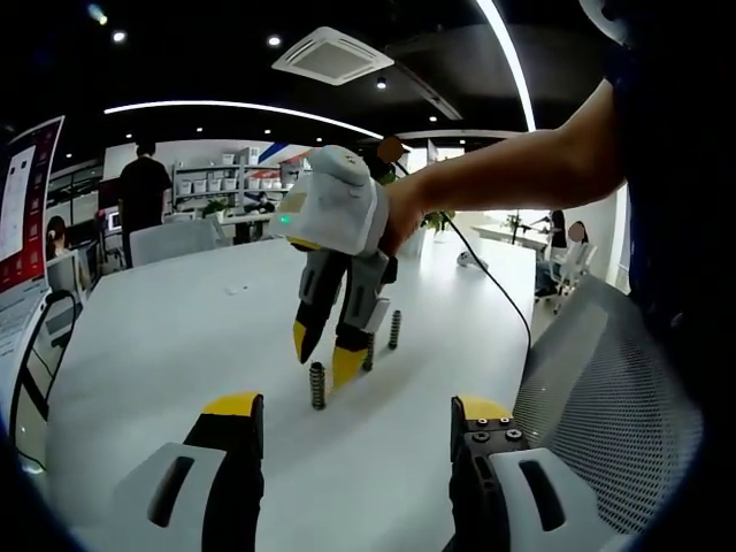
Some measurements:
From where the picture was taken, the spot at [454, 338] is about 39.0 centimetres away.
When the spot at [214, 276] and the spot at [412, 98] are compared by distance to the camera, the closer is the spot at [214, 276].
The spot at [459, 344] has a depth from the camera of 37.4 centimetres.
